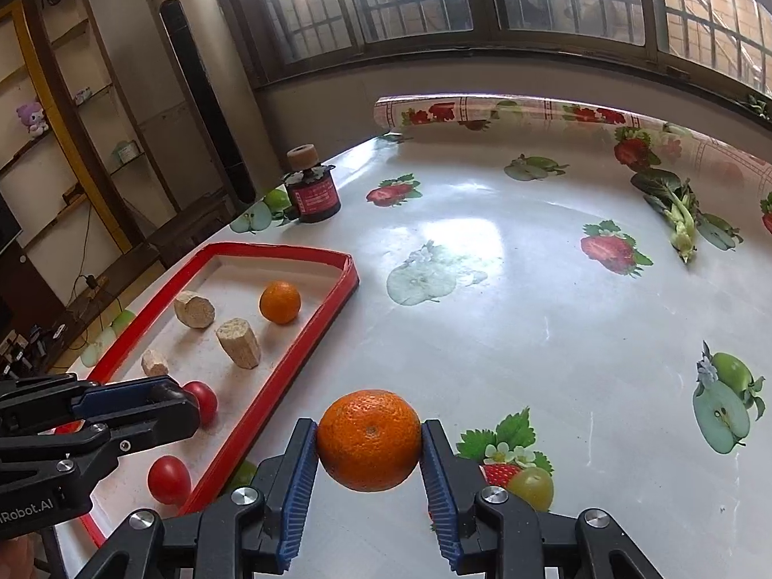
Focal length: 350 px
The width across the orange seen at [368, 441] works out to three centimetres.
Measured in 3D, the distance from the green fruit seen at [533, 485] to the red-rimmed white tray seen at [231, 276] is thirty-five centimetres.
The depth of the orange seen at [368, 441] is eleven centimetres.
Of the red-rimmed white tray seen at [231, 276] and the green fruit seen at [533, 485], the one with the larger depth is the red-rimmed white tray.
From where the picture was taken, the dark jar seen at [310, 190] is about thirty-eight centimetres away.
